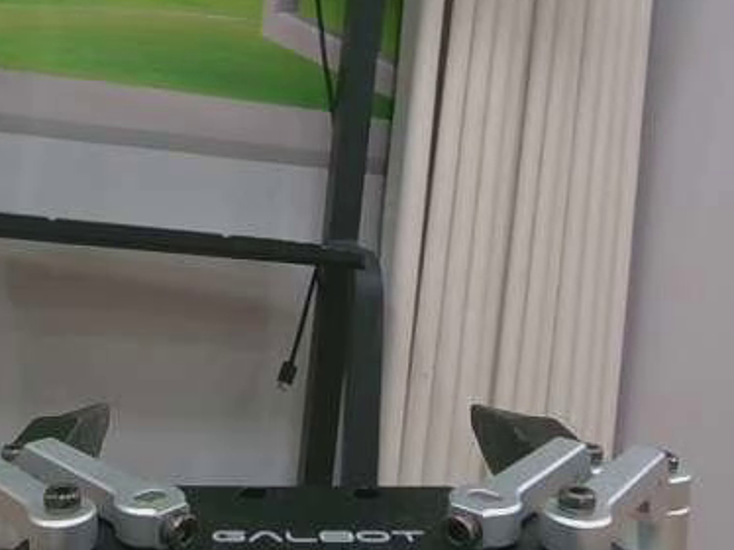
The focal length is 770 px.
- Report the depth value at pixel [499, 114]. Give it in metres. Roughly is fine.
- 1.09 m
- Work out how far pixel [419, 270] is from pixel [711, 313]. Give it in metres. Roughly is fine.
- 0.39 m
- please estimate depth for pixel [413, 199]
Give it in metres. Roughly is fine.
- 1.06 m
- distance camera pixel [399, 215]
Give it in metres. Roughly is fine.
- 1.07 m
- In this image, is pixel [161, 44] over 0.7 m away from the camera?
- Yep
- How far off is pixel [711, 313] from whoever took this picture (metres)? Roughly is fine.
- 1.09 m
